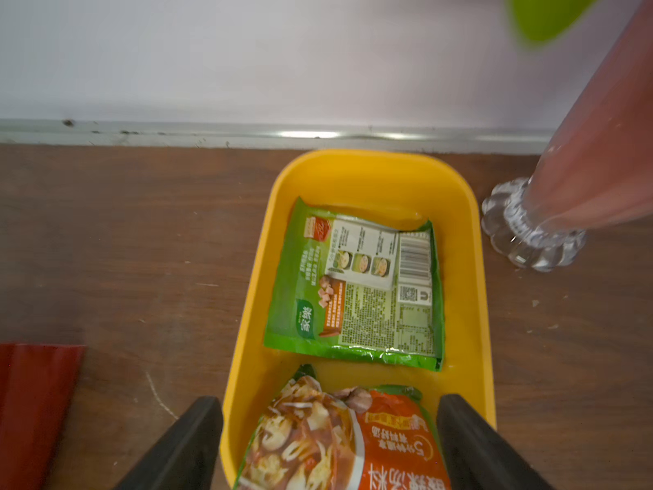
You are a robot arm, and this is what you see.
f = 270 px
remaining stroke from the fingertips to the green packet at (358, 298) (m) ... 0.132
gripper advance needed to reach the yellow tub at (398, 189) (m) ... 0.190
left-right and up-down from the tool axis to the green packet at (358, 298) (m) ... 0.035 right; 0.058 down
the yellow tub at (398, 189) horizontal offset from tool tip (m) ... 0.075 right
